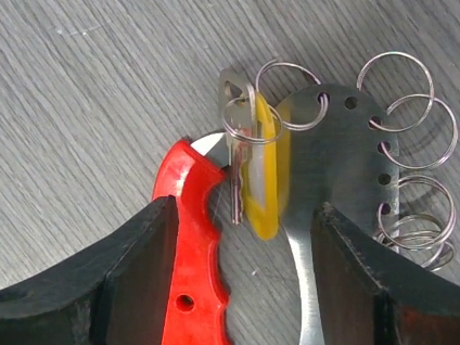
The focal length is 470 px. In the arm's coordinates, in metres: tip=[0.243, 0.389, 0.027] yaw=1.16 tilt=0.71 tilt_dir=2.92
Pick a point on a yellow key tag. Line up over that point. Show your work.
Yellow key tag: at (258, 192)
Where the gripper would land: (243, 209)
Gap right in the picture ≈ 0.006 m
Gap up in the picture ≈ 0.007 m
Picture right, in the arm's axes = (cos(yaw), sin(yaw)) = (cos(1.16), sin(1.16)) = (0.399, 0.917)
Picture up, in the arm's axes = (-sin(yaw), cos(yaw)) = (-0.917, 0.399)
Move = gap right * picture right + gap up * picture up = 0.006 * (0.399, 0.917) + 0.007 * (-0.917, 0.399) = (-0.004, 0.008) m
Target = tip + move = (0.243, 0.389) + (-0.004, 0.008) = (0.239, 0.397) m
Distance to move = sqrt((-0.004)^2 + 0.008^2) = 0.009 m
Lined up before moving (within 0.02 m)? 0.009 < 0.02, so yes
